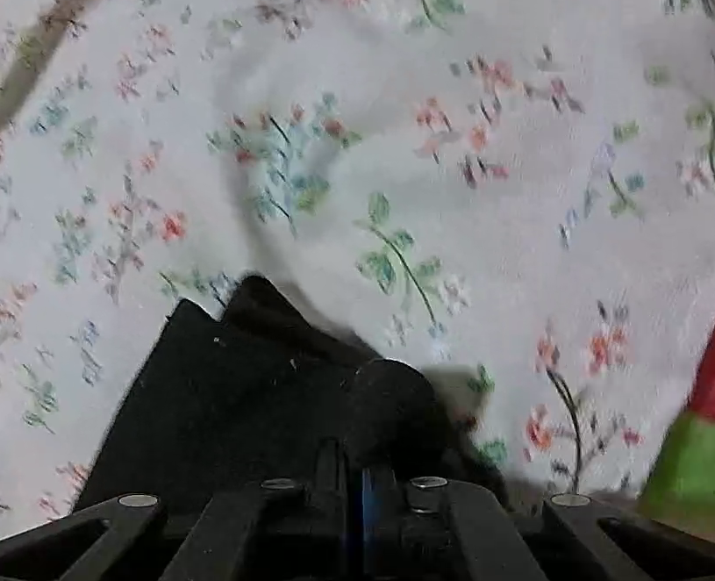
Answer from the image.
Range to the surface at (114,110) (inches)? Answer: Maybe 10.7 in.
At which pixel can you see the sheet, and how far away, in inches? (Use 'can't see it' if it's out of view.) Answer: (266,26), 9.1 in
